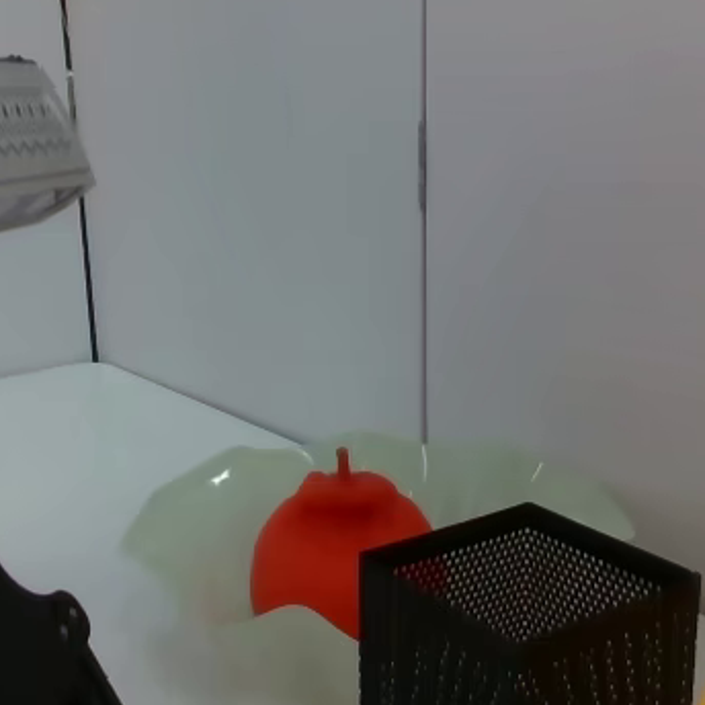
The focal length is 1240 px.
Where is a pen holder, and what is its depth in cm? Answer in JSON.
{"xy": [529, 644], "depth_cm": 31.6}
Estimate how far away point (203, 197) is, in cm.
85.2
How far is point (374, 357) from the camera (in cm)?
73.8
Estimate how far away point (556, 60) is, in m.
0.580
